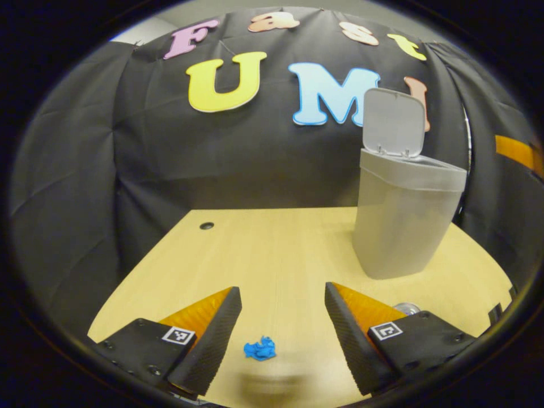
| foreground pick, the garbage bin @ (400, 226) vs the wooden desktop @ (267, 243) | garbage bin |
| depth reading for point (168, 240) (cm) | 54.0 |
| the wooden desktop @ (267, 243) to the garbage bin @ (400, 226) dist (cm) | 36.2 |
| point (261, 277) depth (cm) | 38.6 |
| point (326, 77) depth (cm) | 52.2 |
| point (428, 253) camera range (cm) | 29.1 |
